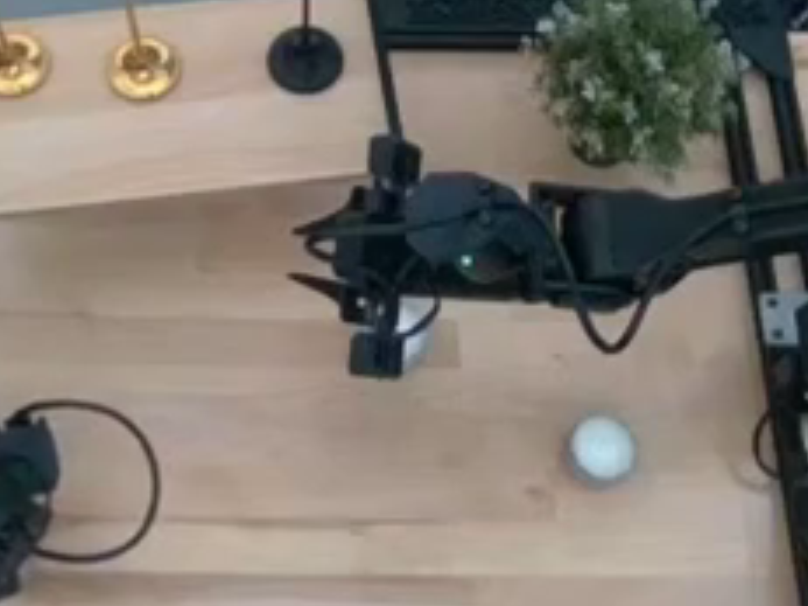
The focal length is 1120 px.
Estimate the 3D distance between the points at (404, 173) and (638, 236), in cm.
18.3
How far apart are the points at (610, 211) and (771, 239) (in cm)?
10.2
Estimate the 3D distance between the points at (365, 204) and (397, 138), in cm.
5.5
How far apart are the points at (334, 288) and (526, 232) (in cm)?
17.0
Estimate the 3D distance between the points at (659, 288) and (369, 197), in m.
0.216
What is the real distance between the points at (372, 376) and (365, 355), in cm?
1.6
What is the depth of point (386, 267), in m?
0.765
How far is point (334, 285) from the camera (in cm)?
83.3
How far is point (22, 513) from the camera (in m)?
0.763
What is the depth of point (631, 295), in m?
0.738
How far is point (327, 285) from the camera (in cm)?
84.1
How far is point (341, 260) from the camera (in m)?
0.770
